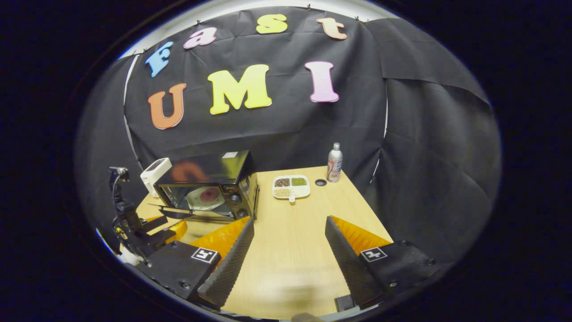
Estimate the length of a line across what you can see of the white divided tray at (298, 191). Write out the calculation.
Real size: about 15.4 cm
Edge pixels: (272, 190), (309, 187)
Size in pixels = sqrt((309 - 272)^2 + (190 - 187)^2) = 37 px
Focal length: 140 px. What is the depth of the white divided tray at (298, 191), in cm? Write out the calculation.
Depth = focal length * real size / size in pixels = 140 * 15.4 / 37 = 58.3 cm
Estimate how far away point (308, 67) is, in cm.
58.8
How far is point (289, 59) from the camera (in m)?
0.573
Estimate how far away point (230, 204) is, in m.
0.375
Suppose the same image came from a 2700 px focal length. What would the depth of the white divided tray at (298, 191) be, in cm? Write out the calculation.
Depth = focal length * real size / size in pixels = 2700 * 15.4 / 37 = 1123.8 cm
